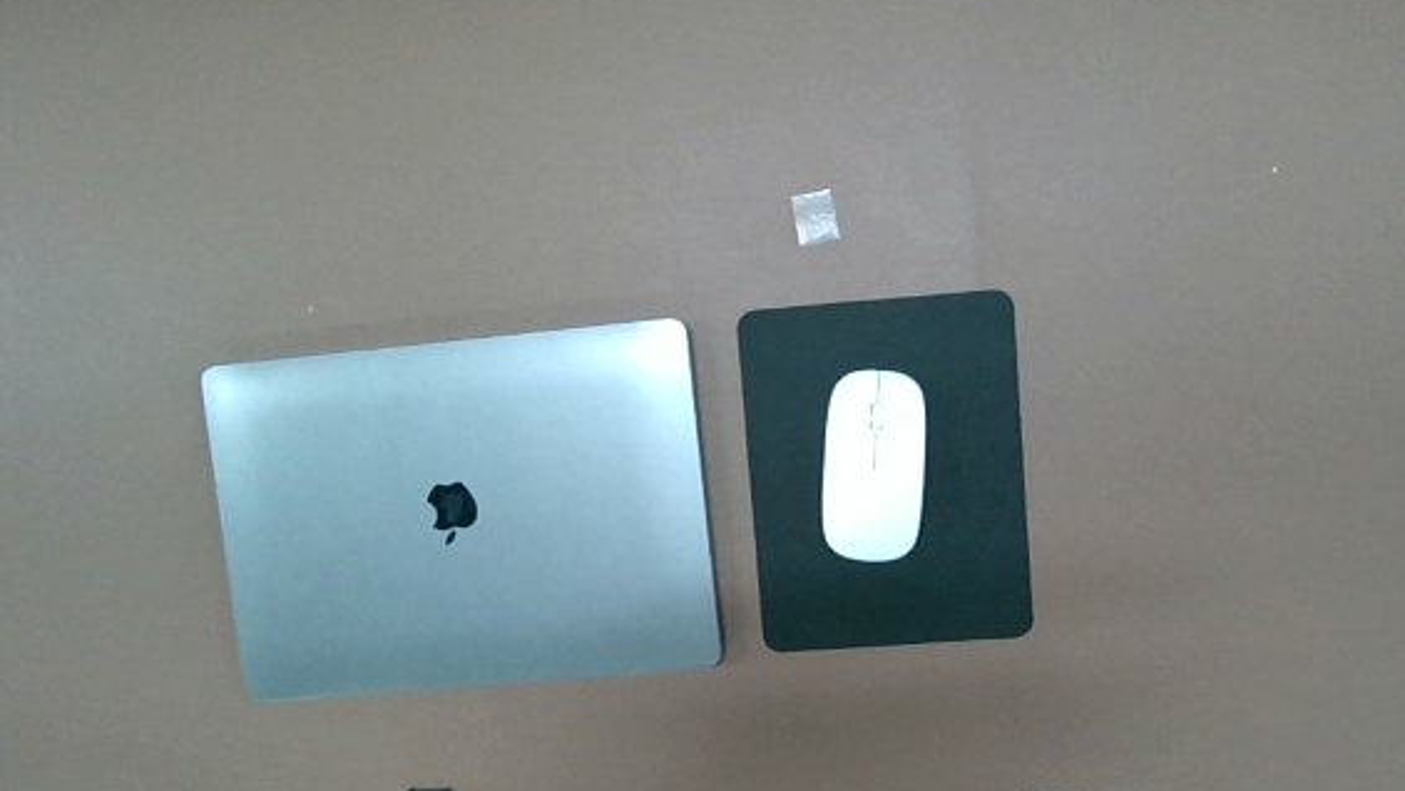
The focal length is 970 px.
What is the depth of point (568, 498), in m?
0.575
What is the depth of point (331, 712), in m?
0.607
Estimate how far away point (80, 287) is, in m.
0.592
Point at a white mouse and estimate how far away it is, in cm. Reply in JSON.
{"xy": [876, 434], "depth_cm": 56.3}
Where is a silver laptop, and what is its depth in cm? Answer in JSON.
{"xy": [461, 513], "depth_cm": 57.9}
